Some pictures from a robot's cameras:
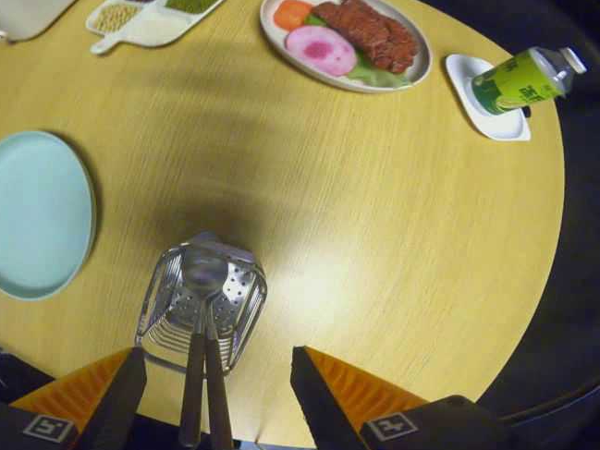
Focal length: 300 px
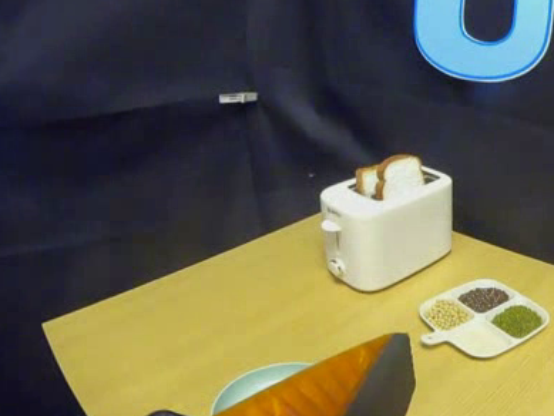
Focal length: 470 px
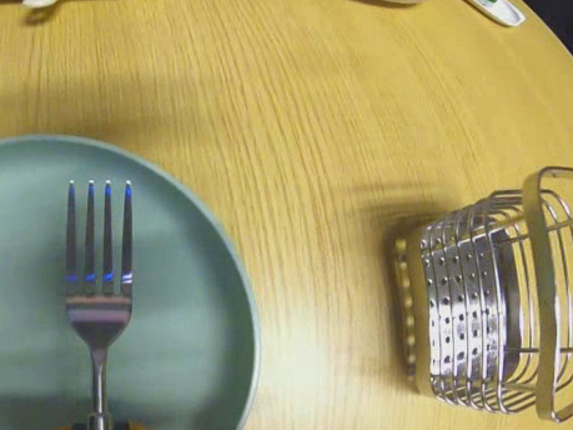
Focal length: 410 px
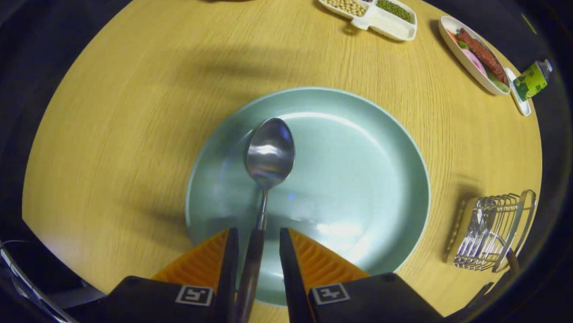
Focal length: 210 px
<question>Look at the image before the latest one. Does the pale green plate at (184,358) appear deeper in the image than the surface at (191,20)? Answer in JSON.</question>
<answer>{"result": false}</answer>
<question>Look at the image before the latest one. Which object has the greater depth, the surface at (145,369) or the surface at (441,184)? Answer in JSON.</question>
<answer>{"result": "surface at (441,184)"}</answer>
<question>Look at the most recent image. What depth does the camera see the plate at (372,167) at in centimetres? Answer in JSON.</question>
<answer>{"result_cm": 18.6}</answer>
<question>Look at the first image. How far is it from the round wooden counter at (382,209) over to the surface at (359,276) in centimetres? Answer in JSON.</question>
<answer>{"result_cm": 7.9}</answer>
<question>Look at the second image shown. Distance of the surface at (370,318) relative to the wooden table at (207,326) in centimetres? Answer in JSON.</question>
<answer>{"result_cm": 26.2}</answer>
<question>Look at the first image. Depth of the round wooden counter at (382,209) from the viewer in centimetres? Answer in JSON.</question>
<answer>{"result_cm": 29.6}</answer>
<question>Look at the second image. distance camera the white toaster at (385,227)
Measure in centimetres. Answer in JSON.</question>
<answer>{"result_cm": 69.8}</answer>
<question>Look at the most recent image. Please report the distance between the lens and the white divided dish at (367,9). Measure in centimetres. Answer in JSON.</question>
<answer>{"result_cm": 23.5}</answer>
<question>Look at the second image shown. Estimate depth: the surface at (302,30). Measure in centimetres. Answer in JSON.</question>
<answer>{"result_cm": 108.6}</answer>
